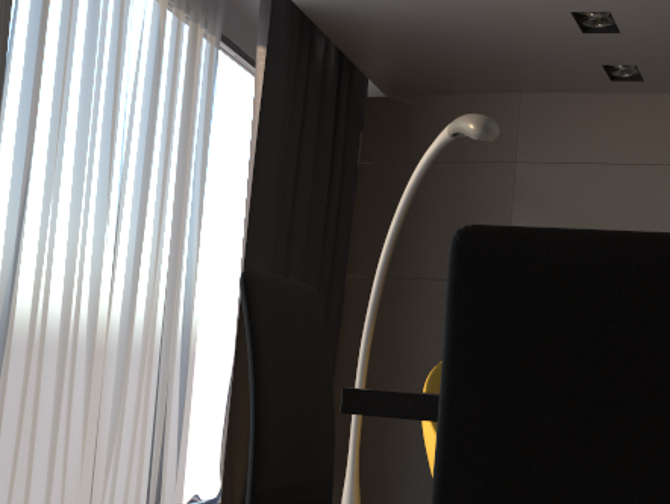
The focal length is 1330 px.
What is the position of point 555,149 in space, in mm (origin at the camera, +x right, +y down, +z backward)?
(1262, -584, -7608)

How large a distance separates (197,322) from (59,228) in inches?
63.0

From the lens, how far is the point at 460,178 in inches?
309

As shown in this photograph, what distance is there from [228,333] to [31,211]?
2555 millimetres

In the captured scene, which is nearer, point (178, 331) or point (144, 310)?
point (144, 310)

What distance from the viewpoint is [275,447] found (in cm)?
246

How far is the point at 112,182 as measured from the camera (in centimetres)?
565

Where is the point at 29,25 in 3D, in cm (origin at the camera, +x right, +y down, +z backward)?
(-109, -81, -484)

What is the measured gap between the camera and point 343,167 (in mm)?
7812

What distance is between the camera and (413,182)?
5460 mm

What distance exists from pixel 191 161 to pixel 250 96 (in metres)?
1.20

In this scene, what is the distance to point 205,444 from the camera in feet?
23.4

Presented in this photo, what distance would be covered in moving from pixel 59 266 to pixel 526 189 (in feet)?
10.8

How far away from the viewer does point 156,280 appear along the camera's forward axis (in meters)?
6.15

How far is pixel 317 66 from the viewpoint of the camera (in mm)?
7112

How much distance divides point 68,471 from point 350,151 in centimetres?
307

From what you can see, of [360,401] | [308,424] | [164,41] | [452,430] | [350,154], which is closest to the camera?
[452,430]

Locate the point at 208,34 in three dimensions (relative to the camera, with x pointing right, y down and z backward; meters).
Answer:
(-0.62, -1.07, -6.59)

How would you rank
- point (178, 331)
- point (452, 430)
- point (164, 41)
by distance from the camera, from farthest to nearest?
1. point (178, 331)
2. point (164, 41)
3. point (452, 430)

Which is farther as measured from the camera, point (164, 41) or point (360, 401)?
point (164, 41)

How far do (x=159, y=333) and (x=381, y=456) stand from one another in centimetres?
212

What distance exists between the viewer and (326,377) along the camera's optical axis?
274 cm
